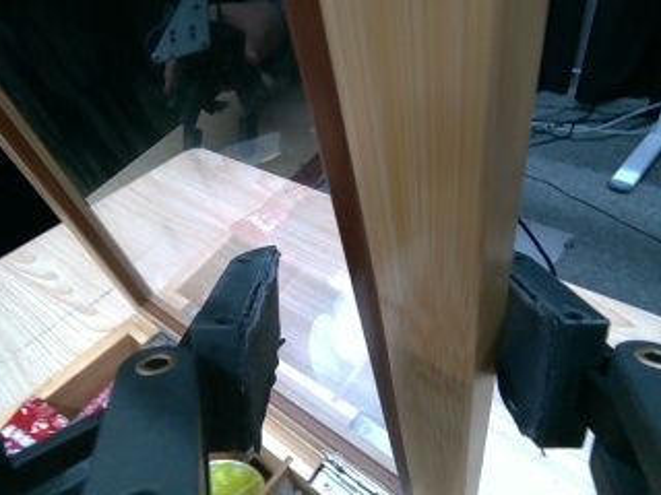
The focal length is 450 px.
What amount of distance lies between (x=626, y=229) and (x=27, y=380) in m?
1.416

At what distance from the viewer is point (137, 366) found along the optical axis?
66 mm

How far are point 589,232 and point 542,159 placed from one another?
15.29 inches

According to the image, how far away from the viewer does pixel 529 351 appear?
0.076 meters

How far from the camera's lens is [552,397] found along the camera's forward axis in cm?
7.2

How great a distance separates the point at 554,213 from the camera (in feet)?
4.428

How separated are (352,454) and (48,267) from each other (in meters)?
0.407

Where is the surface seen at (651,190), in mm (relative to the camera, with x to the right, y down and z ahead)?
(990, -175, 1355)

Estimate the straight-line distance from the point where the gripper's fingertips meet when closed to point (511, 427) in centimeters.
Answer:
22.1

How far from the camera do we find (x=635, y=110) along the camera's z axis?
1685 mm

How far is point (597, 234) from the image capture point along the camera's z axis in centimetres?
126.0

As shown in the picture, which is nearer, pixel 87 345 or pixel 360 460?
pixel 360 460

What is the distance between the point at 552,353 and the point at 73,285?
0.464m

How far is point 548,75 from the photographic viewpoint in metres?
1.898

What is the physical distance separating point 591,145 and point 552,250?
593mm

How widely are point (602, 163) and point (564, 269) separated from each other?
534mm

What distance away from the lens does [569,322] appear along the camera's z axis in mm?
68

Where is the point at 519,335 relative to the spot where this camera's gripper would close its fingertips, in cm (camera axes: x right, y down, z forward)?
(2.3, 0.9, -3.3)

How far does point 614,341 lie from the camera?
0.308m

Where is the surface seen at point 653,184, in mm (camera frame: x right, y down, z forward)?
(1011, -197, 1375)

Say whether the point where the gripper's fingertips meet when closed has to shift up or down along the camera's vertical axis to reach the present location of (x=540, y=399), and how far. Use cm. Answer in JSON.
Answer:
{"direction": "down", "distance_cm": 1.8}

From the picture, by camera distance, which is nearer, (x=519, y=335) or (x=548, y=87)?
(x=519, y=335)

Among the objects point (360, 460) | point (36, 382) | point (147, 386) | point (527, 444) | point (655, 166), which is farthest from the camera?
point (655, 166)

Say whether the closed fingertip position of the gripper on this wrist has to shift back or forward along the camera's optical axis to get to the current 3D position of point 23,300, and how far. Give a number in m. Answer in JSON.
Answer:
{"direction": "forward", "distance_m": 0.320}

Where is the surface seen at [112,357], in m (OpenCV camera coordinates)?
(-0.133, 0.068, 0.276)

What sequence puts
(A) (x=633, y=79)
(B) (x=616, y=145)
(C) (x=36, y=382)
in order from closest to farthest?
(C) (x=36, y=382), (B) (x=616, y=145), (A) (x=633, y=79)

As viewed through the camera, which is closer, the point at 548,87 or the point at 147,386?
the point at 147,386
